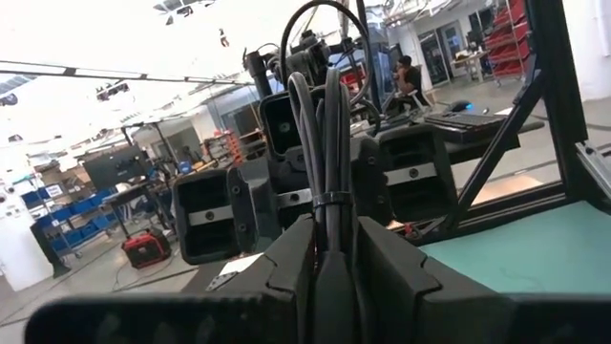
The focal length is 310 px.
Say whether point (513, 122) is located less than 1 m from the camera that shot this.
yep
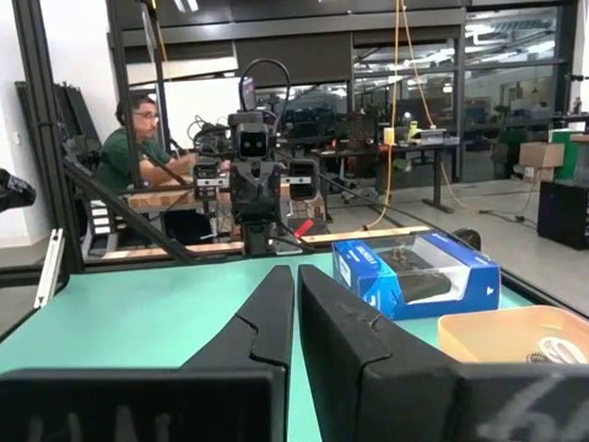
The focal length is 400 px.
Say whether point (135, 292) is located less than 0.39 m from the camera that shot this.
nope
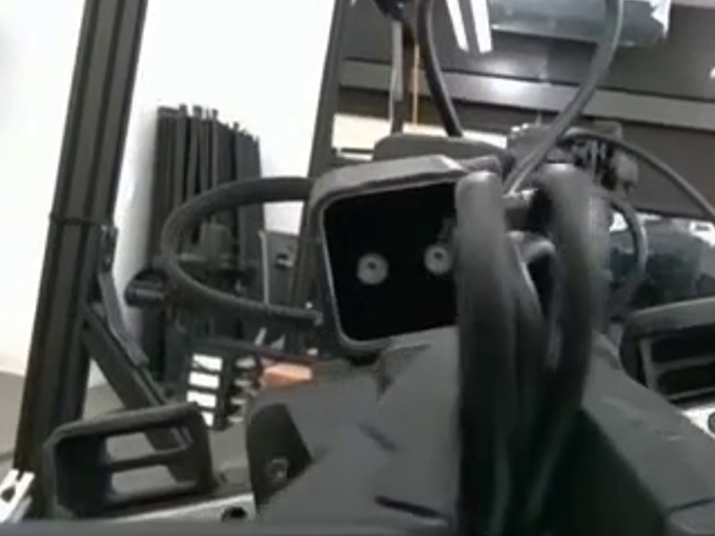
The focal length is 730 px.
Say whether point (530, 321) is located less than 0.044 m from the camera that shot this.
nope
